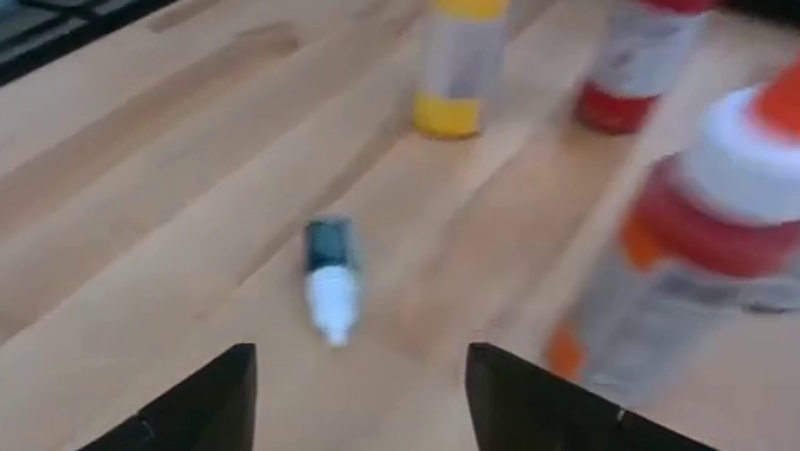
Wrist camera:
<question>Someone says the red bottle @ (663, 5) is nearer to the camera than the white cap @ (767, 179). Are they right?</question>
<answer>no</answer>
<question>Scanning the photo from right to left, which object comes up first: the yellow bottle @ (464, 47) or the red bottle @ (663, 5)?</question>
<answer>the red bottle</answer>
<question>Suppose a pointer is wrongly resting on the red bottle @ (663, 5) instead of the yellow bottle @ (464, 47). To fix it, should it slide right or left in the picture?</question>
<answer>left</answer>
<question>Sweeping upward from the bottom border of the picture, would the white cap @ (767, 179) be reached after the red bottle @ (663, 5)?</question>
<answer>no</answer>
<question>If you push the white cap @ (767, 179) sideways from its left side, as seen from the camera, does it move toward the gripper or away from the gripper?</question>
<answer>away from the gripper</answer>
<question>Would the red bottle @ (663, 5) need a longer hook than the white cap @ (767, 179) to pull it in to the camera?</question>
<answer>yes</answer>
